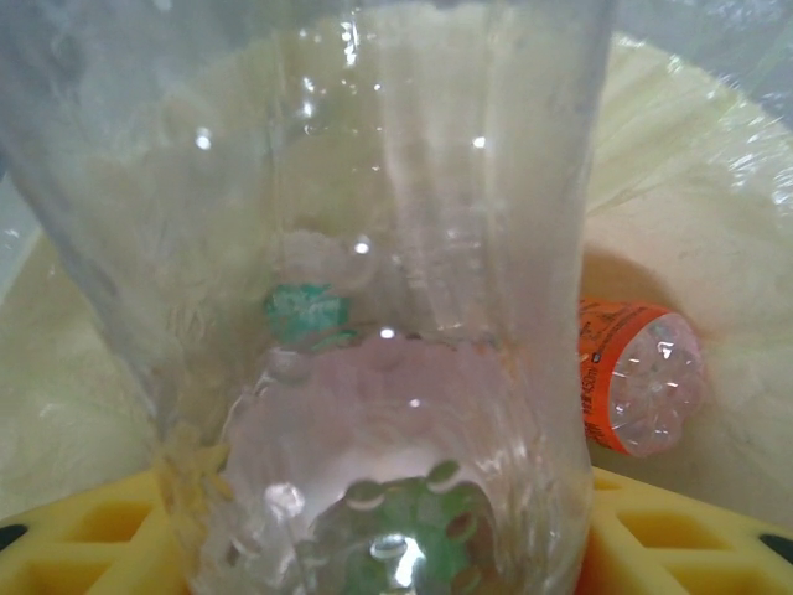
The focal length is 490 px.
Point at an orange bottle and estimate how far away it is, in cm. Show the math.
Pixel: (639, 383)
Endpoints: (642, 304), (642, 456)
Apparent size = 456 - 304 = 152 px
True size ≈ 6.3 cm
Depth = focal length × true size / apparent size = 490 × 6.3 / 152 = 20.3 cm
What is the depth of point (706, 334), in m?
0.213
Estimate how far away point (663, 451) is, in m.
0.221
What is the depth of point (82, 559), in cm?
5.8
